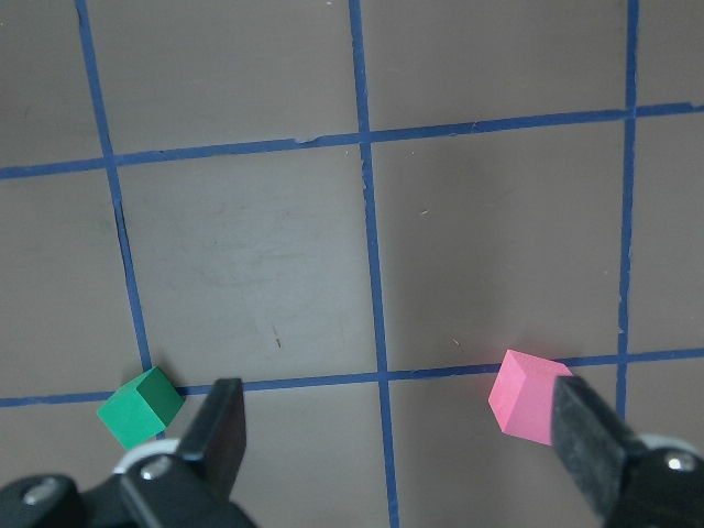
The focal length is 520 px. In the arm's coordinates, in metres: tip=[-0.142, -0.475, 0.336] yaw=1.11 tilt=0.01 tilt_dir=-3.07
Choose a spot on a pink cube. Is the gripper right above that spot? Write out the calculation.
Pink cube: pixel (521, 393)
Spot straight below the gripper: (382, 232)
Offset right in the image ≈ 0.121 m
Offset up in the image ≈ -0.135 m
Image right, in the arm's axes = (cos(yaw), sin(yaw)) = (cos(1.11), sin(1.11)) = (0.445, 0.896)
Image up, in the arm's axes = (-sin(yaw), cos(yaw)) = (-0.896, 0.445)
Move = offset right × image right + offset up × image up = 0.121 × (0.445, 0.896) + (-0.135) × (-0.896, 0.445) = (0.175, 0.048) m
Goal = tip + move = (-0.142, -0.475) + (0.175, 0.048) = (0.033, -0.427) m
Length of the move = √(0.175² + 0.048²) = 0.181 m
Lined up (within 0.02 m)? 0.181 ≥ 0.02, so no
